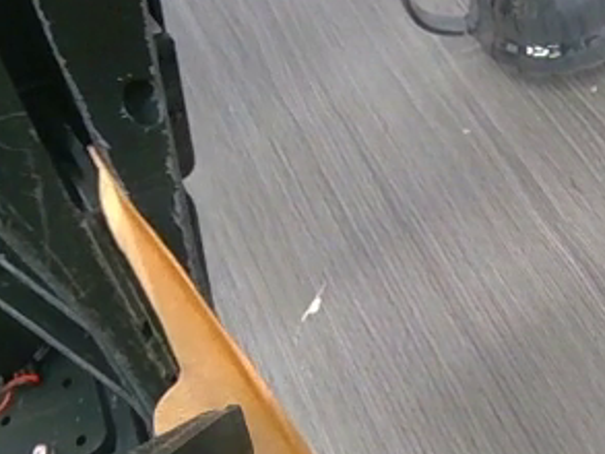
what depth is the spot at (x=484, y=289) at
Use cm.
~43.3 centimeters
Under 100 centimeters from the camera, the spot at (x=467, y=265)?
yes
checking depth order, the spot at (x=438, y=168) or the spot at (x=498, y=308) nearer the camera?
the spot at (x=498, y=308)
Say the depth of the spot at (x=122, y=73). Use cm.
~18.8 centimeters
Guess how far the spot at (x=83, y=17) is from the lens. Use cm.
~18.0 centimeters
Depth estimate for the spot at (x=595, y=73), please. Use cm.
~47.4 centimeters
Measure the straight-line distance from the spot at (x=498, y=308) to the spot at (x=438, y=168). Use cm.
~9.9 centimeters
